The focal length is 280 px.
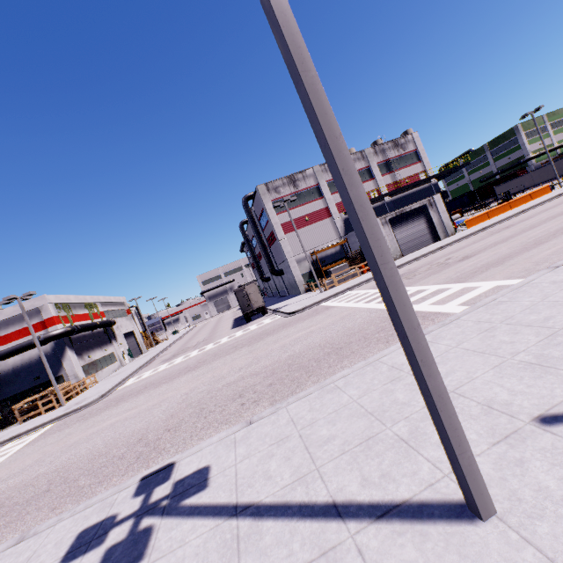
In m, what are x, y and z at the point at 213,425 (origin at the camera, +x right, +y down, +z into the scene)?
(-1.97, 4.15, 8.12)

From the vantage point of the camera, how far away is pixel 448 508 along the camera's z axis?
2.94 m

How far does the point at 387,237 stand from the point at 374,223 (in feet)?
96.6

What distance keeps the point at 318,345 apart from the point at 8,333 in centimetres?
3469

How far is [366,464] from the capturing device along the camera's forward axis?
398cm

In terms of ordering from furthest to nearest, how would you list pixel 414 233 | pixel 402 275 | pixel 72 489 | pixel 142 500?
pixel 414 233 → pixel 402 275 → pixel 72 489 → pixel 142 500

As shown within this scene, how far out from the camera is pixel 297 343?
13.4 metres

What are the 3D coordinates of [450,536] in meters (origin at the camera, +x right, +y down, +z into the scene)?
(1.62, 2.43, 2.69)

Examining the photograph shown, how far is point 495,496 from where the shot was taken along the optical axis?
2.87 m

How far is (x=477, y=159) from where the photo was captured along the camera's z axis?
7700 centimetres

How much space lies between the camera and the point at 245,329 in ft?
87.1

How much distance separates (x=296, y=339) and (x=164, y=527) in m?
10.3

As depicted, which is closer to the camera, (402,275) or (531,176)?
(402,275)

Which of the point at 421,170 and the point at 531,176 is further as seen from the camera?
the point at 531,176

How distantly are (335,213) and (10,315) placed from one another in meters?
38.3

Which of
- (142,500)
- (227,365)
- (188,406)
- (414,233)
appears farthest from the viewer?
(414,233)

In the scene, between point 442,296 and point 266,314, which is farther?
point 266,314

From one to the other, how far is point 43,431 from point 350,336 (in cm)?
2023

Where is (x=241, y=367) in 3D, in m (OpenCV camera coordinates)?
(-1.90, 4.06, 13.33)

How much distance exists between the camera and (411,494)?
3264mm

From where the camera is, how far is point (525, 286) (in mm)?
8078

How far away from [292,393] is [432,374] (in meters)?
5.94

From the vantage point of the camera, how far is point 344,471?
4031 millimetres
